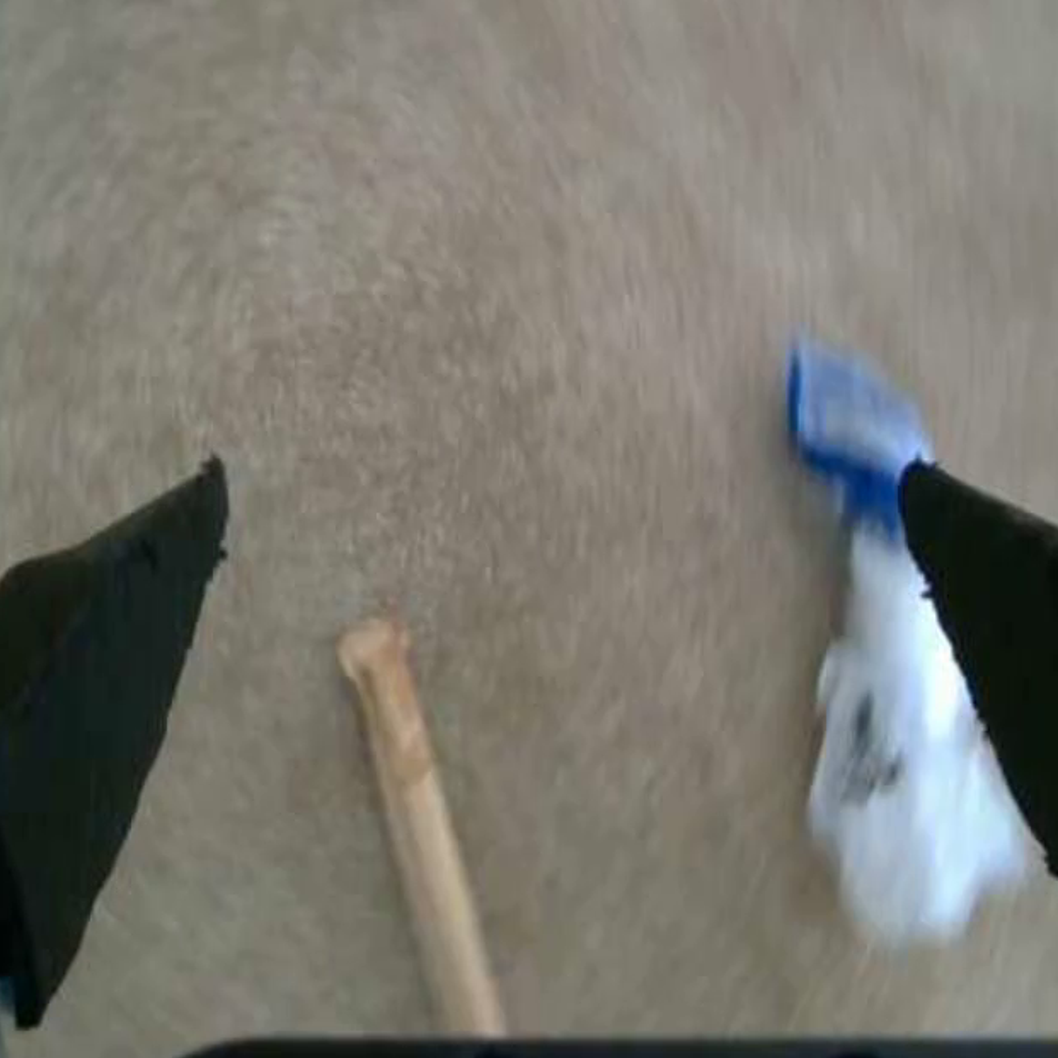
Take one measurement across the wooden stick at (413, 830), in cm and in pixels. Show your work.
True span ≈ 2.3 cm
Opposite edges: (386, 838), (452, 821)
Span in the image = √((452 - 386)² + (838 - 821)²) = 68 px
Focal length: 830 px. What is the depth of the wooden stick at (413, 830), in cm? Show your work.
Distance from the camera = focal length × true span / span in the image = 830 × 2.3 / 68 = 28.1 cm
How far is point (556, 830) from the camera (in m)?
0.297
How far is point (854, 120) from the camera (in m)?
0.530
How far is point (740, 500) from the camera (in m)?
0.381
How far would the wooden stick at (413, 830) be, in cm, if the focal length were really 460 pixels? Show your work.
Distance from the camera = focal length × true span / span in the image = 460 × 2.3 / 68 = 15.6 cm
